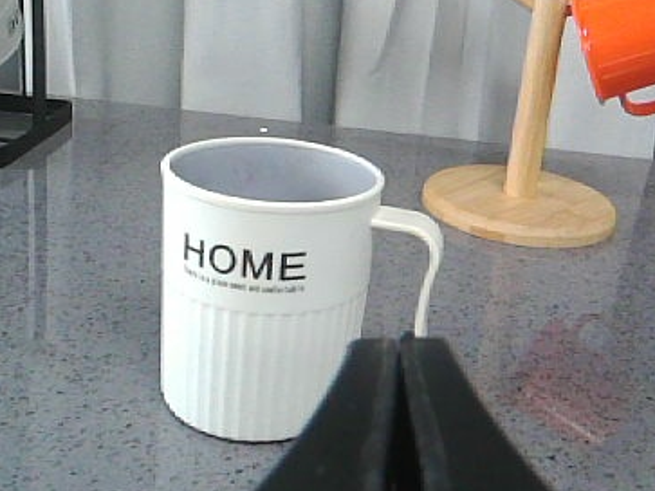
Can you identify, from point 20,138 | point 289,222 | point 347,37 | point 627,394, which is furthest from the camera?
point 347,37

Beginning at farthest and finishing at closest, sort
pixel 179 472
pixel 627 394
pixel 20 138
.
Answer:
1. pixel 20 138
2. pixel 627 394
3. pixel 179 472

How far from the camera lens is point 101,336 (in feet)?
1.322

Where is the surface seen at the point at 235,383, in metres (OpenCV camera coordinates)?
(-0.033, 0.049, 0.326)

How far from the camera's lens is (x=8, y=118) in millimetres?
672

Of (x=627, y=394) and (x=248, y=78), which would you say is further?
(x=248, y=78)

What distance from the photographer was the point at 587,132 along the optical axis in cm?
74.1

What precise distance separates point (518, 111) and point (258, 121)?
0.263 m

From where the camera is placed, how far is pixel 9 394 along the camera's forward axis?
0.357 meters

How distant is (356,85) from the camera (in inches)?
29.86

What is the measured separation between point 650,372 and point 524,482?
0.358 metres

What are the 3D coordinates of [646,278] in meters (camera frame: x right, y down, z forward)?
(0.187, 0.020, 0.512)

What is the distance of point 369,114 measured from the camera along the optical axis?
0.773 m

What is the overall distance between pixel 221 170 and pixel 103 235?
0.165 metres

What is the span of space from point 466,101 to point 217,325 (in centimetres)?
48.7

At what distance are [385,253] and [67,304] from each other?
0.577 feet

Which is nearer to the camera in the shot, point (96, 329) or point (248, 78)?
point (96, 329)

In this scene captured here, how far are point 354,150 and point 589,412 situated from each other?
372mm

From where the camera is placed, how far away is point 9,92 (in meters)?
0.688

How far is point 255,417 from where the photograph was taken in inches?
13.09

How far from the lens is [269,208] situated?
0.975ft

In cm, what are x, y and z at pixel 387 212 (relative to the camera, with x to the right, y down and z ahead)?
(2.2, -1.2, 33.1)

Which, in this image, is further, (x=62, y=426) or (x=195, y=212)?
(x=62, y=426)
